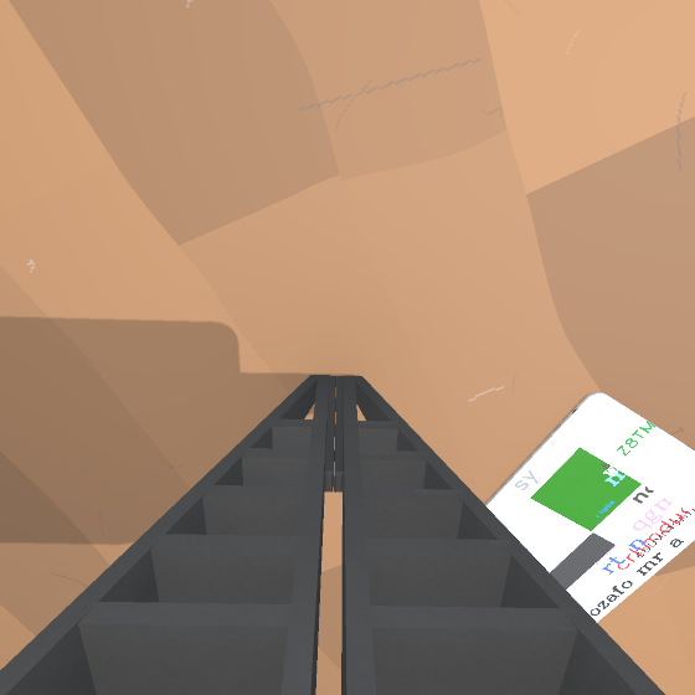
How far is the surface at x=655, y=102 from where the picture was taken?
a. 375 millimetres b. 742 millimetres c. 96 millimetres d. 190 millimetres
c
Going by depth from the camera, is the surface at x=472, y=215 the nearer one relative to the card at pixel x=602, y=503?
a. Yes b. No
a
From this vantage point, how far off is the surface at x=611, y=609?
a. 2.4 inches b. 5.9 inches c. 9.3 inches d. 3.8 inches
b
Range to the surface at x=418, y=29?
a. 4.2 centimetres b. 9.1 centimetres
b
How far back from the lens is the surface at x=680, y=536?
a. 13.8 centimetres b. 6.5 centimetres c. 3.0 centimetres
a
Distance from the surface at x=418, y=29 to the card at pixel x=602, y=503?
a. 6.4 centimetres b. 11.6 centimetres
b
